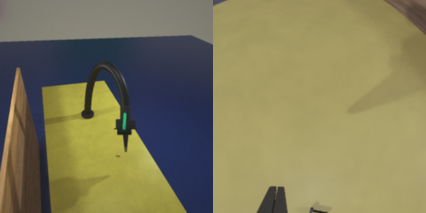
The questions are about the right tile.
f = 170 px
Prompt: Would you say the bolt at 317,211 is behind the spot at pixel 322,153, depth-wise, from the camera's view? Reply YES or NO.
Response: NO

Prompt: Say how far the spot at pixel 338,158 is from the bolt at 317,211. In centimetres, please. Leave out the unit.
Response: 6.7

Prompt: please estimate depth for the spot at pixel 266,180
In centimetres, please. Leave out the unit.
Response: 18.0

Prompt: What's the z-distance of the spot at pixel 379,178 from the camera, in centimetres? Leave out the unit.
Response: 18.8

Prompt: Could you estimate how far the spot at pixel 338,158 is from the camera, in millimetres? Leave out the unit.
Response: 198

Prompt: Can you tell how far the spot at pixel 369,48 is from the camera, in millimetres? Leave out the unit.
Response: 290

